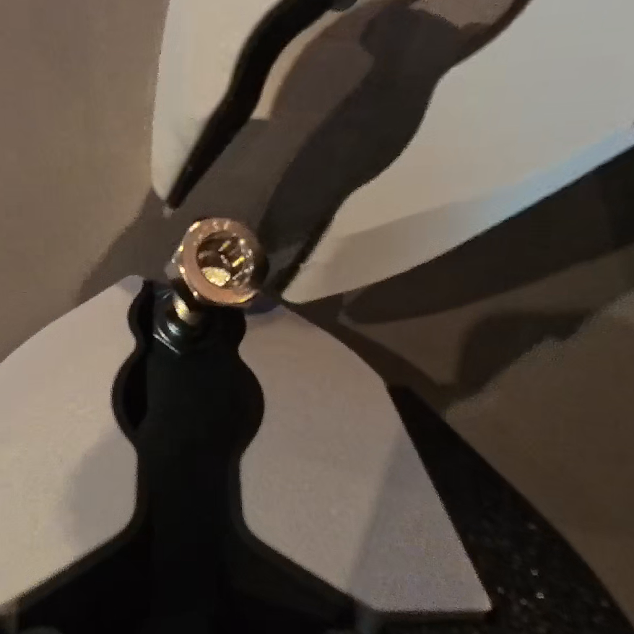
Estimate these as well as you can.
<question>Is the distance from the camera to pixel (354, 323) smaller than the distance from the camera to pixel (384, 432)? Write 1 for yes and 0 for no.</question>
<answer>0</answer>
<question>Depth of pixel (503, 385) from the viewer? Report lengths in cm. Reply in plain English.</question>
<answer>The camera depth at pixel (503, 385) is 17.3 centimeters.</answer>
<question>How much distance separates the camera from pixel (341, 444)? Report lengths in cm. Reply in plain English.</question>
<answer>The image puts pixel (341, 444) at a depth of 8.7 centimeters.</answer>
